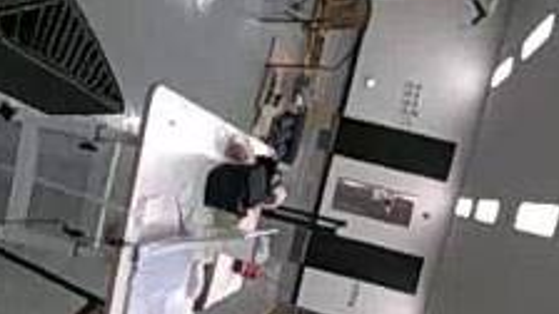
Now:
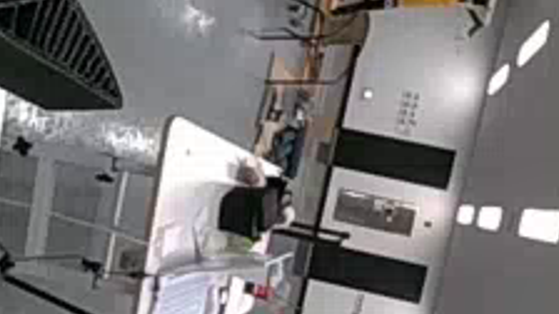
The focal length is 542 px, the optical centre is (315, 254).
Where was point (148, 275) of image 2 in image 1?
[127, 244]
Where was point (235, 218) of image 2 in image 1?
[222, 194]
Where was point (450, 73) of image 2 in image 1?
[453, 64]
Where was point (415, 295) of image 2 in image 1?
[411, 286]
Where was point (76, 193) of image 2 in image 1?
[60, 161]
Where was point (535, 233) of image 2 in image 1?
[530, 226]
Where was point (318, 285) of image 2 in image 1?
[313, 273]
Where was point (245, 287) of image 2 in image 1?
[233, 265]
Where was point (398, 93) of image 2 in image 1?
[400, 82]
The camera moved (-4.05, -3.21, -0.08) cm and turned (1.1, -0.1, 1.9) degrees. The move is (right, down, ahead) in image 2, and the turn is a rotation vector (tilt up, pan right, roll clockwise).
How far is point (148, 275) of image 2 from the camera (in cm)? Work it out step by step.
In image 1: (127, 244)
Lens distortion: small
Corrected for the turn = (127, 244) rotated by (-1.1, 0.1, -1.9) degrees = (128, 261)
Shift in x = 128 − 148 = -20 px
Pixels from centre = 128 − 315 = -187 px
Depth = (focal length × move right − pixels from centre × move ahead) ÷ shift = (542 × (-4.05) − (-187) × (-0.08)) ÷ (-20) = (-2195.1 − 14.96) ÷ (-20) = -2210.06 ÷ (-20) = 110.5 cm
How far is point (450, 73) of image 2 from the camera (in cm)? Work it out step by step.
In image 1: (453, 64)
Lens distortion: small
Corrected for the turn = (453, 64) rotated by (-1.1, 0.1, -1.9) degrees = (447, 71)
Shift in x = 447 − 450 = -3 px, too small to triangulate
Estimated depth ≈ 899.9 cm
